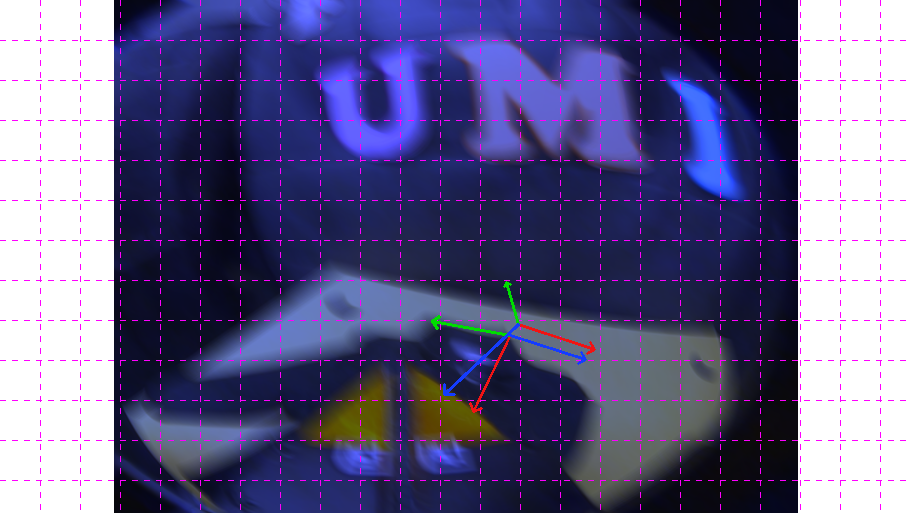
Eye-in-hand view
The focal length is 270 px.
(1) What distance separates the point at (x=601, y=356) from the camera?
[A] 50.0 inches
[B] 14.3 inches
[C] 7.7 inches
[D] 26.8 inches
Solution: [B]
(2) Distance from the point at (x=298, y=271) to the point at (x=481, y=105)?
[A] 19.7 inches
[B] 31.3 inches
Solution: [B]
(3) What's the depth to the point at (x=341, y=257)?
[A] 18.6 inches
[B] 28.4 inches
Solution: [B]
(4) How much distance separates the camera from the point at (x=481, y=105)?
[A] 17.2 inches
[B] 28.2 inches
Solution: [A]
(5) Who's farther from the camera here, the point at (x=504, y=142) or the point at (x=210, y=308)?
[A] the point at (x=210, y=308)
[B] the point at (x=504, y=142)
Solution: [A]
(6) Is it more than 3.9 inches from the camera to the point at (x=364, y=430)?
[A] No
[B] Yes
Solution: [A]
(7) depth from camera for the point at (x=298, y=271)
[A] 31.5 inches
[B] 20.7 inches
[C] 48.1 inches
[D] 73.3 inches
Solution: [A]
